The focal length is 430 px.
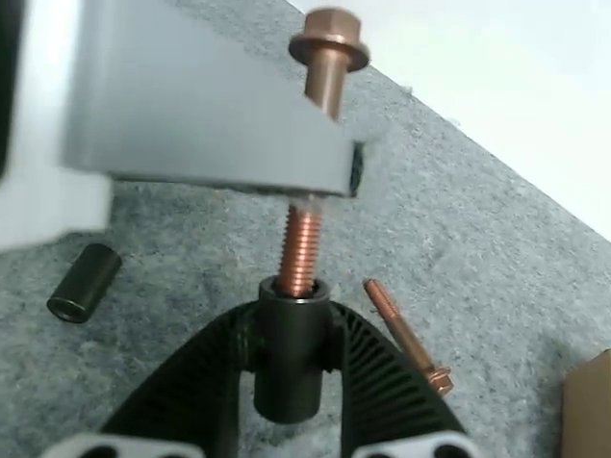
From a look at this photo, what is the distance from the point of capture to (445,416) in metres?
0.08

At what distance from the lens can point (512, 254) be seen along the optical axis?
1.103 feet

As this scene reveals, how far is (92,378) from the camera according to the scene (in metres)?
0.18

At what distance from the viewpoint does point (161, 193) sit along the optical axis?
0.26m

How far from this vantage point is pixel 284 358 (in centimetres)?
11.4

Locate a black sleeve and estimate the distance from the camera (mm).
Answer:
(291, 355), 114 mm

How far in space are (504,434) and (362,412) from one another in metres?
0.18

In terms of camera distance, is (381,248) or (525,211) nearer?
(381,248)

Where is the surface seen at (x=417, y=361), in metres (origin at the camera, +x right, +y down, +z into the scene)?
(0.059, 0.070, 0.230)

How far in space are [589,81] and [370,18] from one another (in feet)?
0.74

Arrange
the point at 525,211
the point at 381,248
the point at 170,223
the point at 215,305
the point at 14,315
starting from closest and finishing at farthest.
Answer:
the point at 14,315 < the point at 215,305 < the point at 170,223 < the point at 381,248 < the point at 525,211

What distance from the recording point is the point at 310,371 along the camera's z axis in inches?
4.61

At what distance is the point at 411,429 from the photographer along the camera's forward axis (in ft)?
0.26

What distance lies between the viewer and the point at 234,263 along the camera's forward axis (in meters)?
0.24

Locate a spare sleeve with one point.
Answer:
(85, 281)

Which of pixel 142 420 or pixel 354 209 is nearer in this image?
pixel 142 420

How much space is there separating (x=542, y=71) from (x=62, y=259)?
40.5cm

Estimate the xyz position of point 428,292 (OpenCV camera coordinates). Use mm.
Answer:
(79, 41, 277)

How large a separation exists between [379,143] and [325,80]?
285mm
